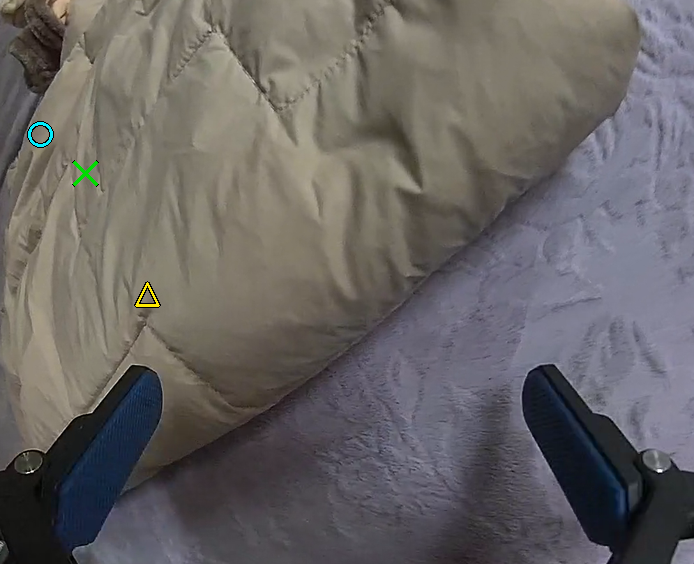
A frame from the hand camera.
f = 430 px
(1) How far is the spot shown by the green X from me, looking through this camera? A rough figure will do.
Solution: 7 in.
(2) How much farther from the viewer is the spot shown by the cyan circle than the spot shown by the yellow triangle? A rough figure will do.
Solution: 3 in.
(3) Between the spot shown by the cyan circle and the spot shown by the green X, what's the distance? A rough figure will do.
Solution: 4 in.
